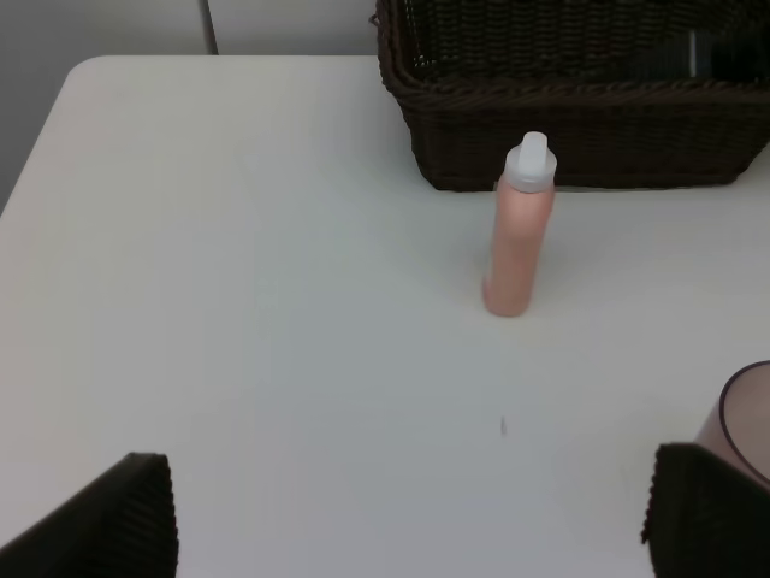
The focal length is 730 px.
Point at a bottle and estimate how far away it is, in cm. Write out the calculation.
Location: (525, 186)
Endpoints: (496, 219), (544, 230)
Apparent span = √((544 − 496)² + (230 − 219)²) = 49 px
Actual span ≈ 2.7 cm
Depth = focal length × actual span ÷ apparent span = 730 × 2.7 ÷ 49 = 40.2 cm
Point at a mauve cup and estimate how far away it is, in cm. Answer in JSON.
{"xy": [750, 438], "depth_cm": 33.0}
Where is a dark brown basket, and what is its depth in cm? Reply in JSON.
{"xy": [479, 72], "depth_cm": 62.3}
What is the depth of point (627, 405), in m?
0.42
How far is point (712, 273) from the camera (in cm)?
49.0
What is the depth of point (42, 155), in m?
0.57
